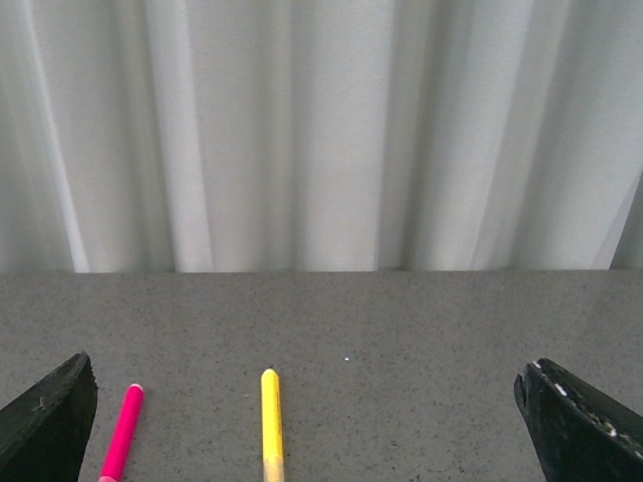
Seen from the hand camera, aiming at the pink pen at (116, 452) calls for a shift down.
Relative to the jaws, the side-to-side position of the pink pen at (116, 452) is 12.4 centimeters to the left.
